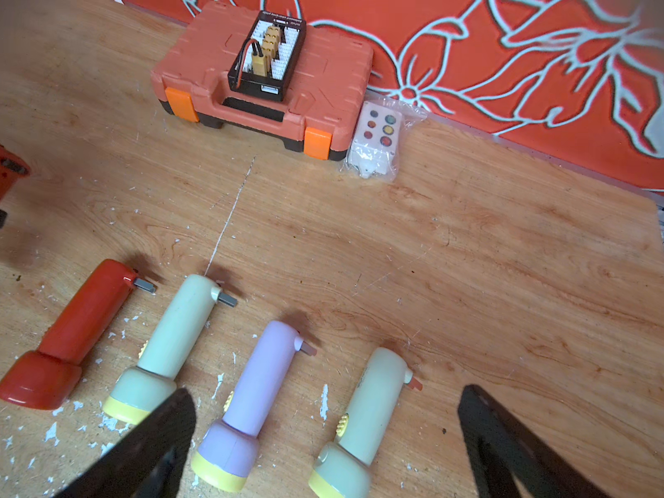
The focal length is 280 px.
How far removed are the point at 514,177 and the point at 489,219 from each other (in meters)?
0.093

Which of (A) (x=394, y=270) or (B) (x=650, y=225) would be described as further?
(B) (x=650, y=225)

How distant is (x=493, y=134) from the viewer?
0.476 meters

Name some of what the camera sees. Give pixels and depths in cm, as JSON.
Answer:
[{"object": "pale green flashlight", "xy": [367, 400], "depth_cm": 24.8}]

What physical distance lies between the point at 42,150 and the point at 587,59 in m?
0.717

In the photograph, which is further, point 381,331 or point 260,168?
point 260,168

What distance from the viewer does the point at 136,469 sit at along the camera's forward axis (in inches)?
2.75

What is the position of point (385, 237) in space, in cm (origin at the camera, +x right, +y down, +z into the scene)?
(6.7, -1.4, 35.5)

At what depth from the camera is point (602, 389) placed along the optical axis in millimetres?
310

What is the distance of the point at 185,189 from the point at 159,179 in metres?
0.037

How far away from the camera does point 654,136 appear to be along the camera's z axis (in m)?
0.404

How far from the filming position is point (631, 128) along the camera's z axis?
405 millimetres

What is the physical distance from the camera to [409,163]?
41.0cm

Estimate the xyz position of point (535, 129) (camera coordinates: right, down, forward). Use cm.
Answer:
(32.7, -18.0, 44.9)

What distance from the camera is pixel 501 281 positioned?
0.349m

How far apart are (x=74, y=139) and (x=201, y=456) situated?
402mm

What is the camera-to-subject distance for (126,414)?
0.216 m

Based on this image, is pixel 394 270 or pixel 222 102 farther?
pixel 222 102
